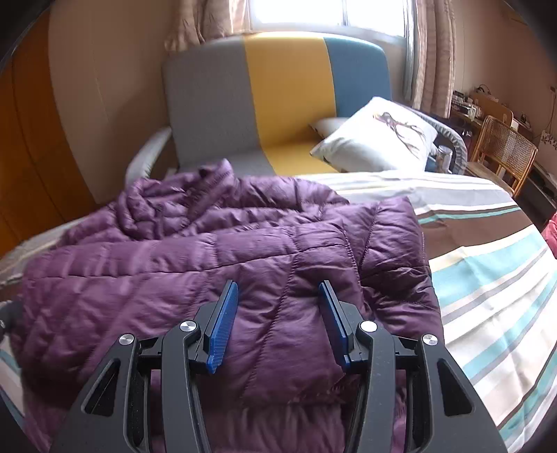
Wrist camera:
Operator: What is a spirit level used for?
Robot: It is used to check whether a surface is perfectly horizontal or vertical.
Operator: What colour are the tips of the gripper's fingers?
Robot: Bright blue
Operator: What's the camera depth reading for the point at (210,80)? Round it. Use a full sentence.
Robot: From where the picture was taken, the point at (210,80) is about 70 cm away.
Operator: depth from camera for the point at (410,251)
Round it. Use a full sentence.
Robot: The distance from the camera to the point at (410,251) is 14 cm.
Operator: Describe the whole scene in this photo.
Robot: A puffy purple garment is spread out on a bed with striped bedding, with black gripper fingers with blue tips reaching in from the bottom of the view. Behind it are a multicoloured headboard and pillows, with curtains at a window. A chair and some clutter can be seen in the background on the right.
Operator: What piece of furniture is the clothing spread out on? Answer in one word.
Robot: Bed
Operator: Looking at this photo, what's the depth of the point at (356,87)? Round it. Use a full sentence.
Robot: Measured from the camera, the point at (356,87) is 81 cm away.
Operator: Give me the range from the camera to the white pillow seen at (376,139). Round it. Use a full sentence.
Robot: The image puts the white pillow seen at (376,139) at a depth of 54 cm.
